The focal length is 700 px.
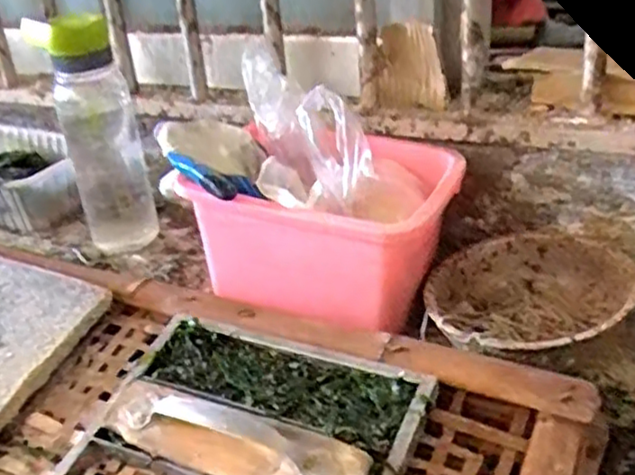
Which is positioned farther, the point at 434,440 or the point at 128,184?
the point at 128,184

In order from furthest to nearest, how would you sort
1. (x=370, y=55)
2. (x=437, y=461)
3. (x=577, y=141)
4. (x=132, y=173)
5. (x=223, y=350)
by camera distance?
(x=132, y=173) > (x=370, y=55) > (x=577, y=141) > (x=223, y=350) > (x=437, y=461)

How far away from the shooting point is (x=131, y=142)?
2.980 ft

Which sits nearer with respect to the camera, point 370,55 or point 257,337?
point 257,337

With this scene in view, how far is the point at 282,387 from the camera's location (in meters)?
0.56

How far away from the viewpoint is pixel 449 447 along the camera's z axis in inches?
20.34

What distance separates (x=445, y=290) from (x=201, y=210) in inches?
10.83

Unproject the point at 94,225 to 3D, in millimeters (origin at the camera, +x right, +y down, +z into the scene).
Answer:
(-297, -16, 930)

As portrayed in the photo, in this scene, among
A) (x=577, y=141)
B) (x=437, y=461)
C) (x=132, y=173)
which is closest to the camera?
(x=437, y=461)

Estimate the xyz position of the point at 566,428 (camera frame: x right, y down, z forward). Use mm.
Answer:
(179, 138, 504)

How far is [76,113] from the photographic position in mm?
820

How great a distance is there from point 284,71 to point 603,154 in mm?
367

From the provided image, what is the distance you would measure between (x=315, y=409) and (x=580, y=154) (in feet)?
1.27

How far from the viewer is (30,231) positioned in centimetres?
96.5

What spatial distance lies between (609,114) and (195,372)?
0.47 meters

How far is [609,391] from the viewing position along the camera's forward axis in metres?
0.80

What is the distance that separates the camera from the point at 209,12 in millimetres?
912

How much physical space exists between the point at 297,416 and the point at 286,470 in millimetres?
51

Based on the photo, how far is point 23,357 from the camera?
0.64 m

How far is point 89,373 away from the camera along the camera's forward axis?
0.65 m

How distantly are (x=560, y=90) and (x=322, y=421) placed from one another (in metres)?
0.44

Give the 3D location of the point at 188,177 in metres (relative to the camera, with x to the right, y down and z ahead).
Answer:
(-0.131, -0.061, 0.712)
